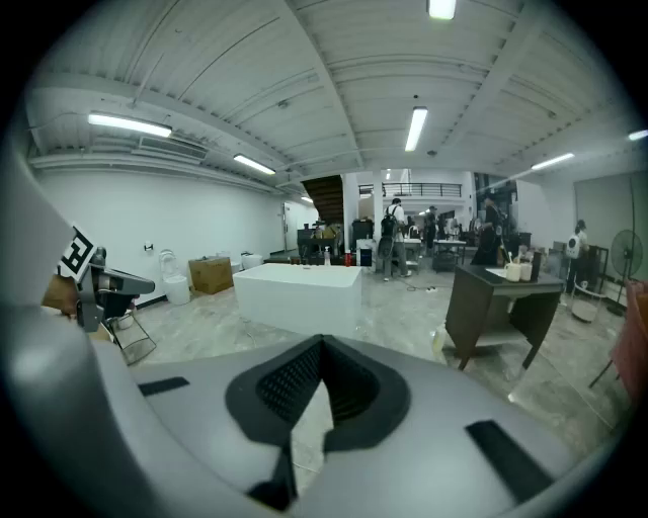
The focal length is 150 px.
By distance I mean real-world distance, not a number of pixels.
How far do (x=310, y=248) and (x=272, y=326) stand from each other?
295.7cm

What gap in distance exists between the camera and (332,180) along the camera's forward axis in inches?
174.93

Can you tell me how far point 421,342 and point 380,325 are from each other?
1.552 feet

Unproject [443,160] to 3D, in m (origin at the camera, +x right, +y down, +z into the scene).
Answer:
(2.987, -2.573, 2.910)

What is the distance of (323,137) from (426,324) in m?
3.472

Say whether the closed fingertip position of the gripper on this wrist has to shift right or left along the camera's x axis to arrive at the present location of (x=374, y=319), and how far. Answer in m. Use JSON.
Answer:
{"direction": "right", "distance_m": 0.555}

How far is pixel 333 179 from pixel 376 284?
3.465 metres

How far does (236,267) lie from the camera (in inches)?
124.99

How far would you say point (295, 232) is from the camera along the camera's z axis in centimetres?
644.1

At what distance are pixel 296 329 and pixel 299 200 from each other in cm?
604.4

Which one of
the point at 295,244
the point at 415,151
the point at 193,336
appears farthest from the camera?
the point at 295,244

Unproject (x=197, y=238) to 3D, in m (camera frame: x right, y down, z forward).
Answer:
(-2.895, -0.496, 2.777)

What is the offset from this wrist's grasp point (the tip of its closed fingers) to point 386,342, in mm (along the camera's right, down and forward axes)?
(553, 713, 1159)

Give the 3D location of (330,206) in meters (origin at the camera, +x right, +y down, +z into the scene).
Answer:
(0.112, -1.975, 5.417)

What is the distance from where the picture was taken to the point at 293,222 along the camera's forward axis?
6.280 meters

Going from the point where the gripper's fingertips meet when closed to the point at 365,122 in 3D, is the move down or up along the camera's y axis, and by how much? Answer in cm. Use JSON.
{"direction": "up", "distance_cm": 241.6}

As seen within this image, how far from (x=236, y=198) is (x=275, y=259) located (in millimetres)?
2104

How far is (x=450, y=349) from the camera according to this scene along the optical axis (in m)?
1.021

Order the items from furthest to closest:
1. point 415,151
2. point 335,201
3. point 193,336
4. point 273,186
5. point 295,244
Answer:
point 295,244 > point 335,201 > point 273,186 > point 415,151 > point 193,336

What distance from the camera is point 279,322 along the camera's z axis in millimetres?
1526

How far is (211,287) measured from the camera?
94.19 inches

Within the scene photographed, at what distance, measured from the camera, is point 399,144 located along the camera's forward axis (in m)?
2.601

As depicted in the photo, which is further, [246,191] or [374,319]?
[246,191]

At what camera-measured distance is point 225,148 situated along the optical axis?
227.4 centimetres

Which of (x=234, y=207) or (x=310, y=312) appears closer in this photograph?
(x=310, y=312)

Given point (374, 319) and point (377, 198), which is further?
point (377, 198)

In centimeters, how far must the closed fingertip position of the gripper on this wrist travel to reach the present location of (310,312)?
133.5
